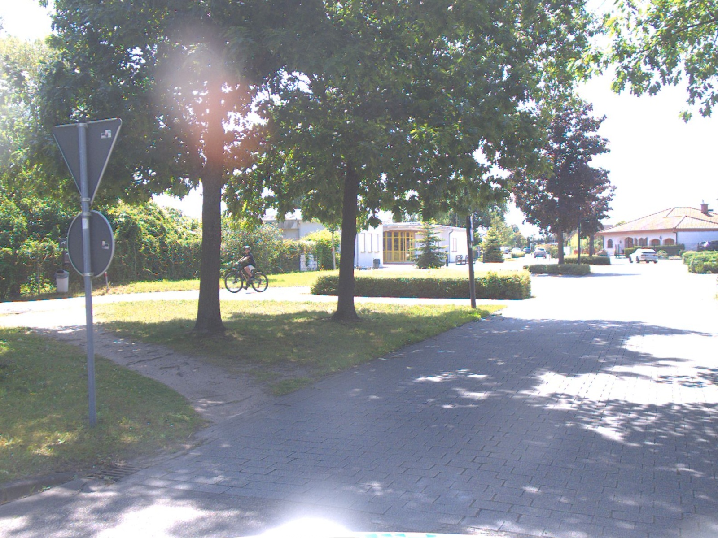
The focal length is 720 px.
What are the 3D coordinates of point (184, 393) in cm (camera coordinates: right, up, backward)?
(-203, -138, -837)

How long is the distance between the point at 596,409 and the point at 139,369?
244 inches

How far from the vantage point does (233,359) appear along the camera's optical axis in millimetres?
10754

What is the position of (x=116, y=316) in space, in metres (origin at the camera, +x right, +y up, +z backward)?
(-5.66, -1.06, -16.80)

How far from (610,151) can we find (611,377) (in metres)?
37.7

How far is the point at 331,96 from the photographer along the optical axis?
511 inches

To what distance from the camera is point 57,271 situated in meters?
25.3

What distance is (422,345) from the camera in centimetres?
1234

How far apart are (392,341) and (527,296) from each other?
1242 cm

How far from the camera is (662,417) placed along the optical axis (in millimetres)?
6946

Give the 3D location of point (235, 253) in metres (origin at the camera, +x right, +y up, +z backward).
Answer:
(-5.51, 0.66, -32.21)

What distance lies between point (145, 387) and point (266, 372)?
1.69 metres

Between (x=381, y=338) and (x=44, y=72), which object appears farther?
(x=381, y=338)

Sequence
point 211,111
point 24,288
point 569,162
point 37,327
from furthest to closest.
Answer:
point 569,162 > point 24,288 > point 37,327 > point 211,111

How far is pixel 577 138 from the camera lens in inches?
1661

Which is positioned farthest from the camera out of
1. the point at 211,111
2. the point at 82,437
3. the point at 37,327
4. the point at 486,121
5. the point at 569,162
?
the point at 569,162

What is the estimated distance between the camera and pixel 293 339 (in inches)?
499

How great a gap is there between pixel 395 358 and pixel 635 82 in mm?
5793

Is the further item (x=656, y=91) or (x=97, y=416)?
(x=656, y=91)

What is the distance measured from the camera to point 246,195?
17.1 meters

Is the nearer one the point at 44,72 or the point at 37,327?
the point at 44,72

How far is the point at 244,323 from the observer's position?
49.8ft

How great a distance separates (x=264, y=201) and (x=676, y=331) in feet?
32.2
